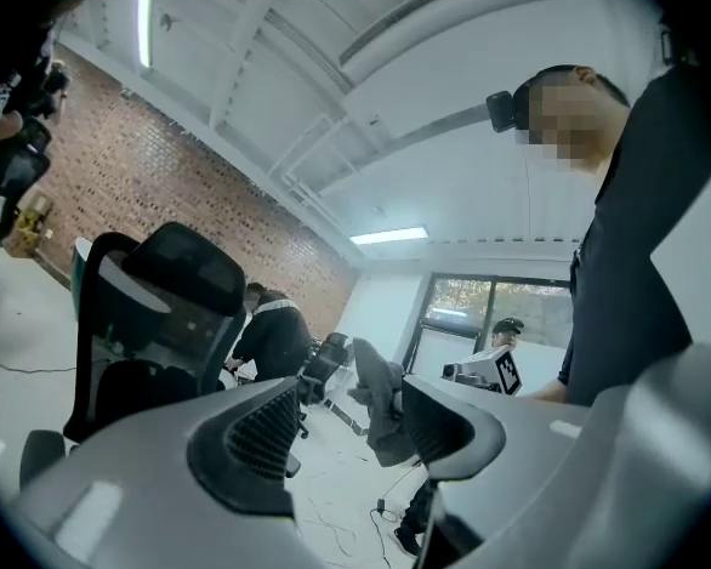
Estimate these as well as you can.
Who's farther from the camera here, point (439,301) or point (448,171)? point (439,301)
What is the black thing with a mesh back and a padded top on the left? It is an office chair with a headrest.
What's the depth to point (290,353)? ~4.1 feet
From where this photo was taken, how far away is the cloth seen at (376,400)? ~0.5 feet
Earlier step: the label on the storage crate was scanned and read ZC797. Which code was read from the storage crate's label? ZC797
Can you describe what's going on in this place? A gripper is holding a dark grey piece of fabric in a bright room with a white ceiling and a brick wall. Several people are around, including one standing close by on the right and another bending over in the background. Office chairs and loose cables are scattered about the pale floor.
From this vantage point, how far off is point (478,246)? ~7.5 feet
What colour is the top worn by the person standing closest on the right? Dark navy or black
